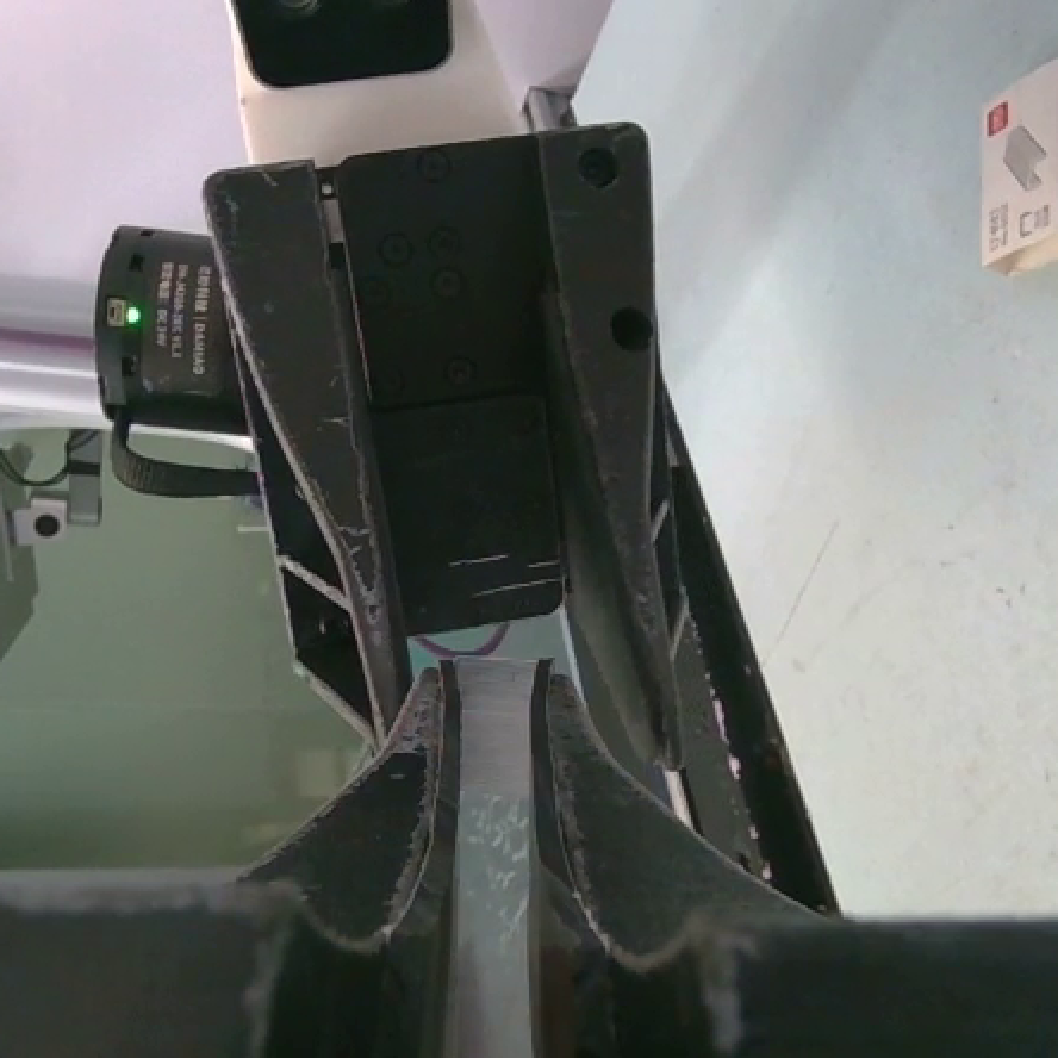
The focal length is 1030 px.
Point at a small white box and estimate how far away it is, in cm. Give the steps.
Pixel: (1032, 125)
Endpoints: (1036, 72), (1036, 268)
Apparent size = 268 - 72 = 196 px
Real size ≈ 5.8 cm
Depth = focal length * real size / apparent size = 1030 * 5.8 / 196 = 30.5 cm
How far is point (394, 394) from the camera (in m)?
0.21
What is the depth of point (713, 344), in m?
0.50
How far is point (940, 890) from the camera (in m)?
0.34
